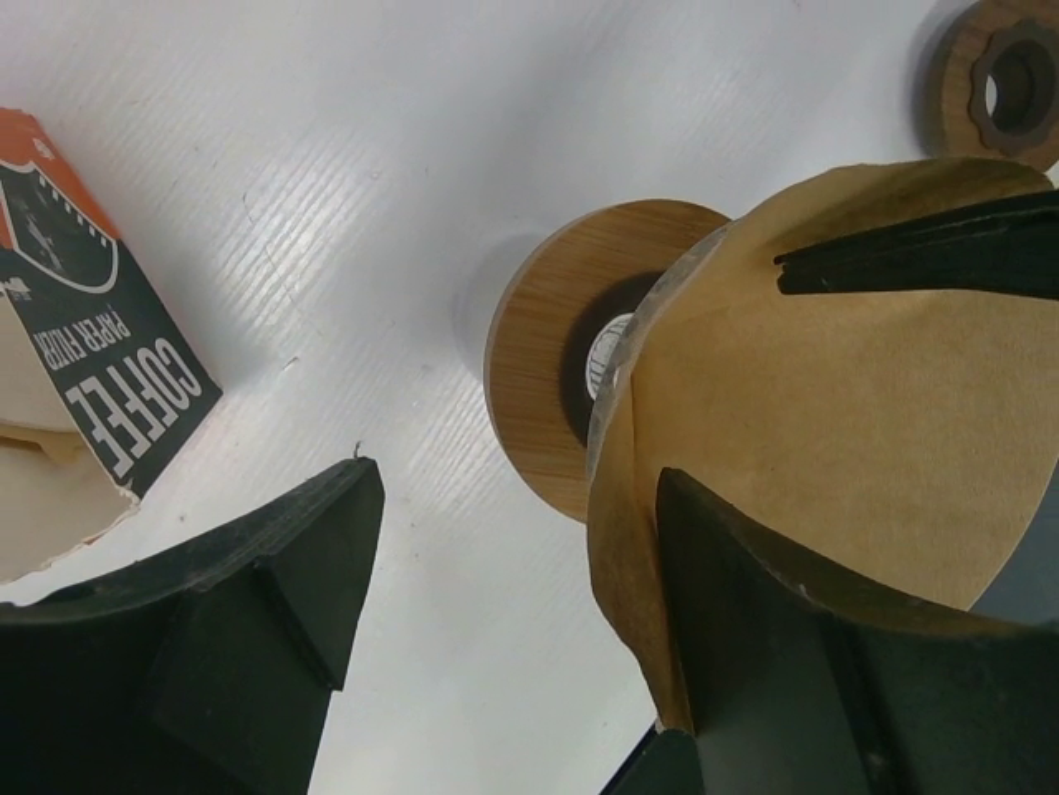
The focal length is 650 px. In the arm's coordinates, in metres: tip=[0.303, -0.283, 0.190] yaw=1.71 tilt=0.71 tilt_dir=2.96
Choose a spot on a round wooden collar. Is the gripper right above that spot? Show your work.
Round wooden collar: pixel (565, 310)
Going straight down, the gripper lands at: (489, 434)
Error right in the picture ~ 0.022 m
Error up in the picture ~ 0.034 m
Picture right, in the arm's axes = (cos(yaw), sin(yaw)) = (cos(1.71), sin(1.71)) = (-0.139, 0.990)
Picture up, in the arm's axes = (-sin(yaw), cos(yaw)) = (-0.990, -0.139)
Move = error right * picture right + error up * picture up = 0.022 * (-0.139, 0.990) + 0.034 * (-0.990, -0.139) = (-0.037, 0.017) m
Goal = tip + move = (0.303, -0.283) + (-0.037, 0.017) = (0.266, -0.266) m
Distance to move = sqrt((-0.037)**2 + 0.017**2) = 0.041 m
Lined up (within 0.02 m)? 0.041 >= 0.02, so no
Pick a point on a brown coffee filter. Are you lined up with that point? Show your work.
Brown coffee filter: pixel (881, 426)
Going straight down, the gripper lands at: (489, 434)
Error right in the picture ~ 0.075 m
Error up in the picture ~ 0.013 m
Picture right, in the arm's axes = (cos(yaw), sin(yaw)) = (cos(1.71), sin(1.71)) = (-0.139, 0.990)
Picture up, in the arm's axes = (-sin(yaw), cos(yaw)) = (-0.990, -0.139)
Move = error right * picture right + error up * picture up = 0.075 * (-0.139, 0.990) + 0.013 * (-0.990, -0.139) = (-0.023, 0.072) m
Goal = tip + move = (0.303, -0.283) + (-0.023, 0.072) = (0.280, -0.211) m
Distance to move = sqrt((-0.023)**2 + 0.072**2) = 0.076 m
Lined up (within 0.02 m)? 0.076 >= 0.02, so no
